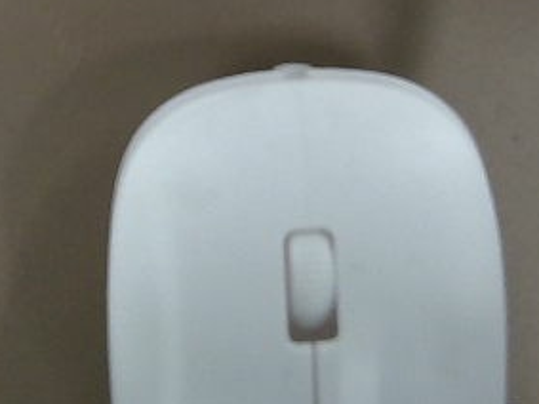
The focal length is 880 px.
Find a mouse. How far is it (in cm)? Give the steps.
Pixel: (311, 309)
Endpoints: (109, 329), (505, 329)
Span in the image = 505 - 109 = 396 px
Real span: about 5.8 cm
Depth = focal length * real span / span in the image = 880 * 5.8 / 396 = 12.9 cm
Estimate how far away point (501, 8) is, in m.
0.137
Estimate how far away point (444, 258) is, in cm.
12.7
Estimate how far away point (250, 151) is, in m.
0.123
